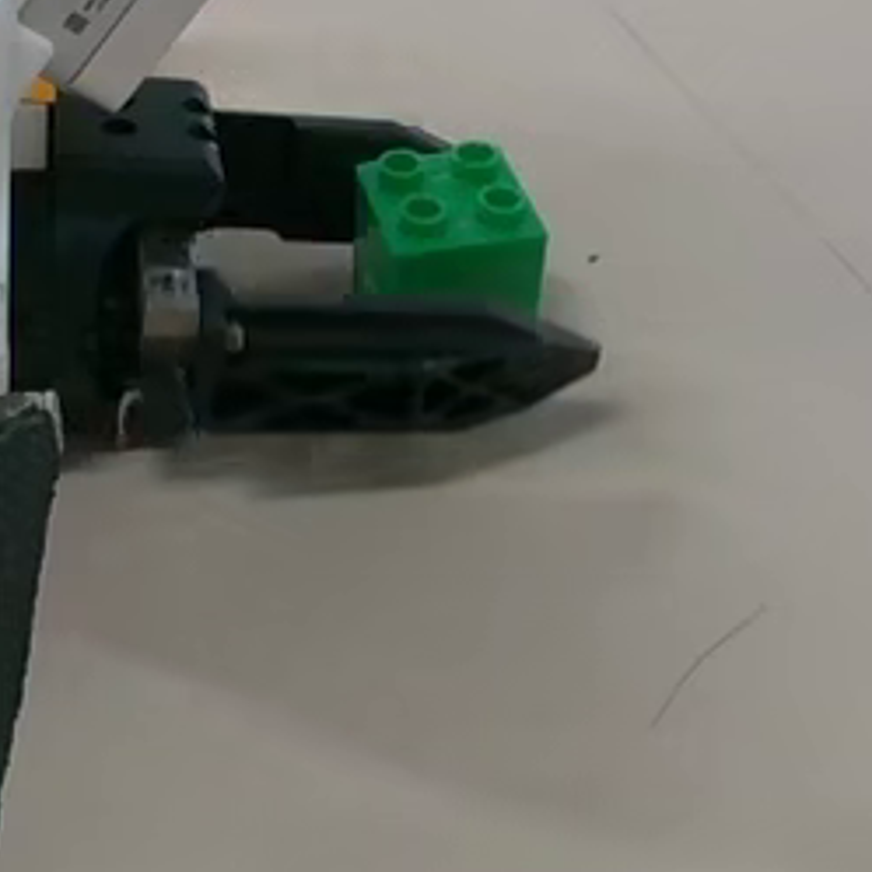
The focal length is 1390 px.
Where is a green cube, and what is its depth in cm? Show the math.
Location: (450, 225)
Edges: (361, 214), (543, 231)
Span in pixels = sqrt((543 - 361)^2 + (231 - 214)^2) = 183 px
Physical span: about 3.5 cm
Depth = focal length * physical span / span in pixels = 1390 * 3.5 / 183 = 26.6 cm
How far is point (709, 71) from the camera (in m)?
0.378
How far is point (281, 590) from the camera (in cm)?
23.5
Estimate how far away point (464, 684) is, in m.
0.223
